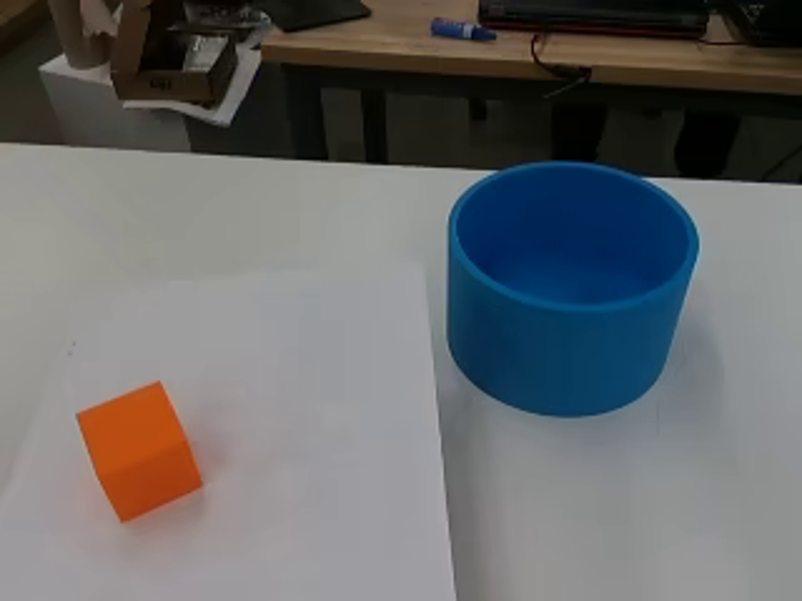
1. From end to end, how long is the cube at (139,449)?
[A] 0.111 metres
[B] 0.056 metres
[B] 0.056 metres
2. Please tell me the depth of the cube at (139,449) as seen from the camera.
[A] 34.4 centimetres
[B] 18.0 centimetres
[A] 34.4 centimetres
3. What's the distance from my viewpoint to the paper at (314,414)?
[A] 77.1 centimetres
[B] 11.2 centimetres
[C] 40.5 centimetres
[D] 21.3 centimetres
[C] 40.5 centimetres
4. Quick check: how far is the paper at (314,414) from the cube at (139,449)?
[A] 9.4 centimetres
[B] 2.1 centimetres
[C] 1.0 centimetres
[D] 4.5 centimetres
[A] 9.4 centimetres
